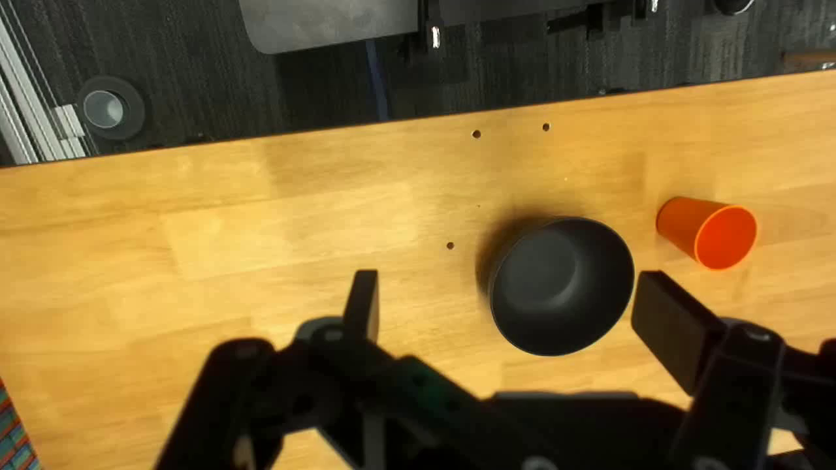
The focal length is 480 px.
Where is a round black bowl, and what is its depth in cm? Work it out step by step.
Location: (562, 286)
Edge pixels: (489, 308), (633, 265)
Size in the image = √((633 − 489)² + (308 − 265)²) = 150 px
Physical size ≈ 17.3 cm
Distance from the camera = focal length × physical size ÷ size in the image = 480 × 17.3 ÷ 150 = 55.4 cm
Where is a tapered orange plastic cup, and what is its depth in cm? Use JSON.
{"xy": [707, 234], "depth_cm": 59.7}
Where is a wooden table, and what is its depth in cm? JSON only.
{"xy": [196, 262], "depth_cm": 52.7}
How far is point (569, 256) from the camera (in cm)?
59.3
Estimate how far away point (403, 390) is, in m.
0.088
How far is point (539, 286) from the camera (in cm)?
59.9
